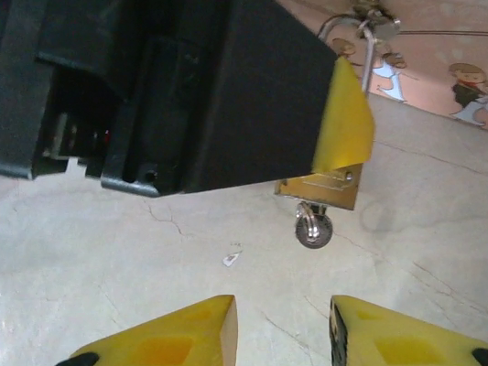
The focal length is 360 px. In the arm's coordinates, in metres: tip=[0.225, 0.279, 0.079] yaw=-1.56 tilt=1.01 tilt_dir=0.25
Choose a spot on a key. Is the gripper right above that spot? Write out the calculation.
Key: at (313, 230)
Where the gripper would land: (341, 337)
Gap right in the picture ≈ -0.001 m
Gap up in the picture ≈ 0.036 m
Picture right, in the arm's axes = (cos(yaw), sin(yaw)) = (cos(-1.56), sin(-1.56)) = (0.011, -1.000)
Picture up, in the arm's axes = (-sin(yaw), cos(yaw)) = (1.000, 0.011)
Move = gap right × picture right + gap up × picture up = -0.001 × (0.011, -1.000) + 0.036 × (1.000, 0.011) = (0.036, 0.001) m
Goal = tip + move = (0.225, 0.279) + (0.036, 0.001) = (0.261, 0.280) m
Length of the move = √(0.036² + 0.001²) = 0.036 m
Lined up (within 0.02 m)? 0.036 ≥ 0.02, so no
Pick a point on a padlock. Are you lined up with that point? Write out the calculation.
Padlock: at (325, 187)
Where the gripper would land: (341, 337)
Gap right in the picture ≈ 0.009 m, ignoring height (the point only appears left of the landing spot because of the viewpoint)
Gap up in the picture ≈ 0.045 m
Picture right, in the arm's axes = (cos(yaw), sin(yaw)) = (cos(-1.56), sin(-1.56)) = (0.011, -1.000)
Picture up, in the arm's axes = (-sin(yaw), cos(yaw)) = (1.000, 0.011)
Move = gap right × picture right + gap up × picture up = 0.009 × (0.011, -1.000) + 0.045 × (1.000, 0.011) = (0.045, -0.009) m
Goal = tip + move = (0.225, 0.279) + (0.045, -0.009) = (0.270, 0.270) m
Length of the move = √(0.045² + (-0.009)²) = 0.046 m
Lined up (within 0.02 m)? 0.046 ≥ 0.02, so no
